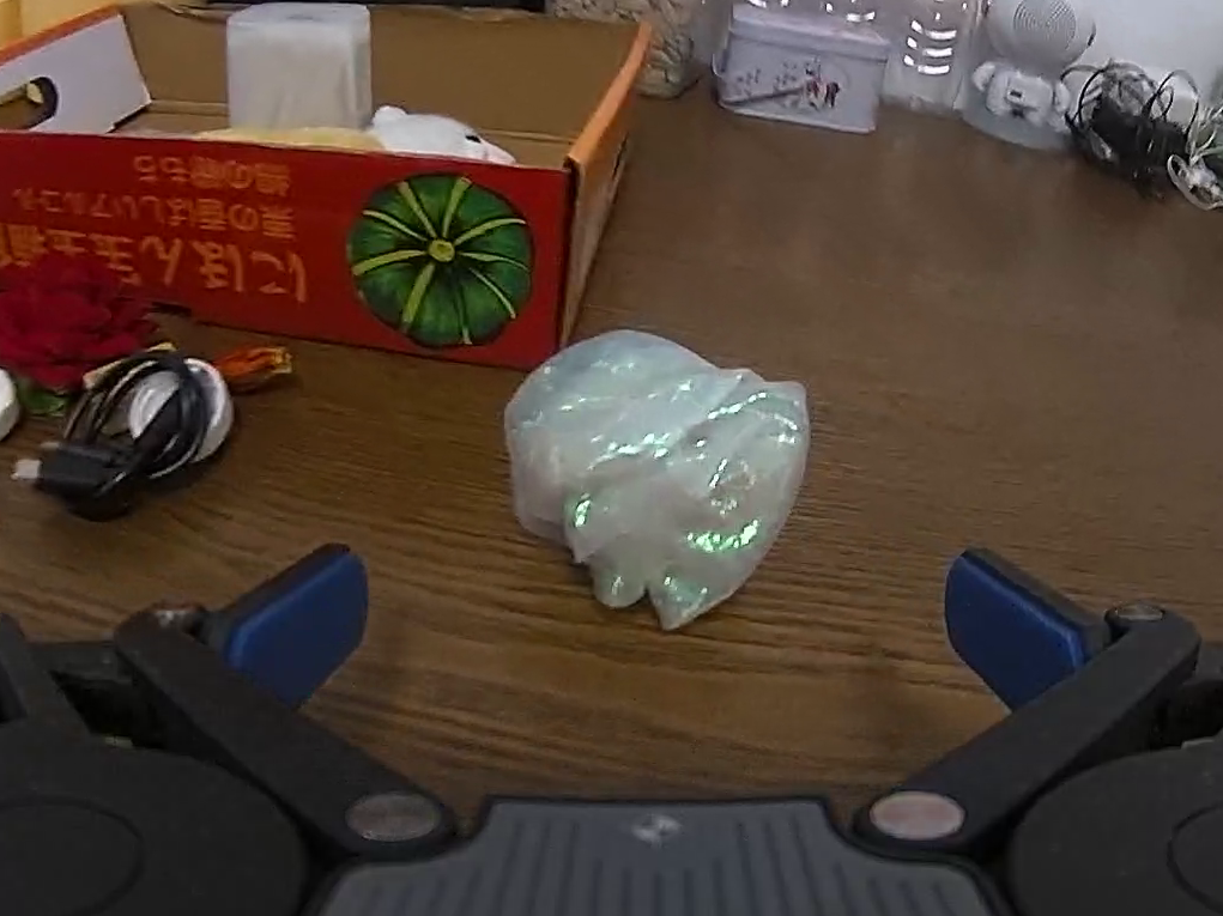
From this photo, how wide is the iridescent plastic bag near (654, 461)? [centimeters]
Maybe 6.3 centimeters.
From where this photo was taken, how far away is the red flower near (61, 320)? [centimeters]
The depth is 23.1 centimeters.
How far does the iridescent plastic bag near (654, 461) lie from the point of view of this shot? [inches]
The iridescent plastic bag near (654, 461) sits about 6.9 inches away.
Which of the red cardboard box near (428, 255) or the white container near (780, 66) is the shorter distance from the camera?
The red cardboard box is the nearer one.
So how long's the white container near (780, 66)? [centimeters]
Looks like 10.5 centimeters.
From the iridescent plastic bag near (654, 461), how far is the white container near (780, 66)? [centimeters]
Around 42.6 centimeters, point to point.
